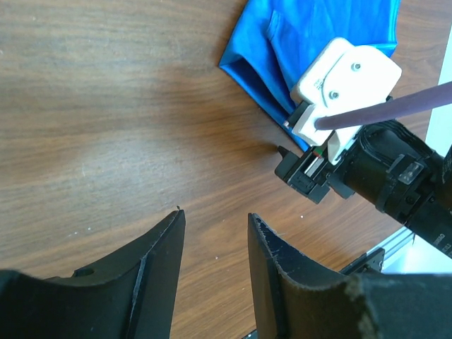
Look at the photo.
How far across, left or right, is the blue napkin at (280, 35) from the jaws? Answer in centimetres. Answer in a sentence. -> Compared with the fingertips, the blue napkin sits off to the side by 5.7 centimetres to the right.
After going 35 centimetres forward, am I still short of the blue napkin? -> No
